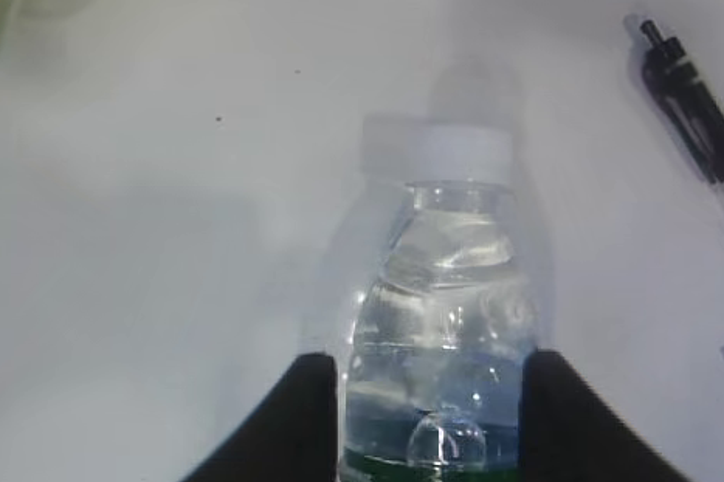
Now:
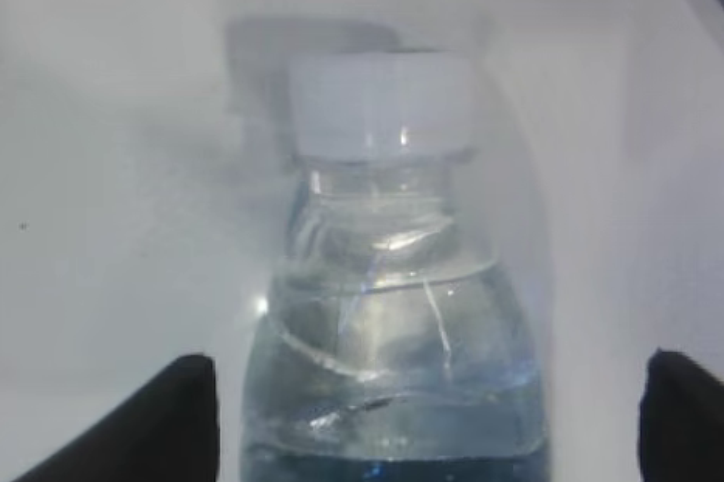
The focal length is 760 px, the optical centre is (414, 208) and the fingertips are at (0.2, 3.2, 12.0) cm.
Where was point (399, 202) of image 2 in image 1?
[464, 213]
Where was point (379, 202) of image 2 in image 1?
[452, 212]
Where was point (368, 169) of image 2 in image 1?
[447, 189]
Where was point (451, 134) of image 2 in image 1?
[498, 175]
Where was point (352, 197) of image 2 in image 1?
[434, 212]
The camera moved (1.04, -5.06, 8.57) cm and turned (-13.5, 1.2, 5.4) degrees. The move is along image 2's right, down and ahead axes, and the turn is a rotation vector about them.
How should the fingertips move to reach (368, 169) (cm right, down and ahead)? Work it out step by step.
Match in image 1: (447, 189)
Lens distortion: small
Corrected for the turn = (447, 189) rotated by (13.5, -1.2, -5.4) degrees = (421, 3)
Parallax in y = 3 - 169 = -166 px
Pixels from centre = 3 - 208 = -205 px
Depth = (focal length × move down - pixels from centre × move ahead) / parallax = (760 × (-5.06) - (-205) × 8.57) / (-166) = (-3845.6 - (-1756.85)) / (-166) = -2088.75 / (-166) = 12.6 cm
Right of the camera = (x - centre x) × depth / focal length = (368 - 414) × 12.6 / 760 = -0.8 cm
Down from the camera = (y - centre y) × depth / focal length = (169 - 208) × 12.6 / 760 = -0.6 cm
Offset = (right, down, depth) - fingertips = (-0.8, -0.6, 12.6) - (0.2, 3.2, 12.0) = (-1.0, -3.8, 0.6) cm
Is that point where the fingertips would close? no
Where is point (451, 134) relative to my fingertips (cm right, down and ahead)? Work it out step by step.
Match in image 1: (498, 175)
Lens distortion: small
Corrected for the turn = (498, 175) rotated by (13.5, -1.2, -5.4) degrees = (473, -17)
Parallax in y = -17 - 134 = -151 px
Pixels from centre = -17 - 208 = -225 px
Depth = (focal length × move down - pixels from centre × move ahead) / parallax = (760 × (-5.06) - (-225) × 8.57) / (-151) = (-3845.6 - (-1928.25)) / (-151) = -1917.35 / (-151) = 12.7 cm
Right of the camera = (x - centre x) × depth / focal length = (451 - 414) × 12.7 / 760 = 0.6 cm
Down from the camera = (y - centre y) × depth / focal length = (134 - 208) × 12.7 / 760 = -1.2 cm
Offset = (right, down, depth) - fingertips = (0.6, -1.2, 12.7) - (0.2, 3.2, 12.0) = (0.4, -4.4, 0.7) cm
Is that point where the fingertips would close? no
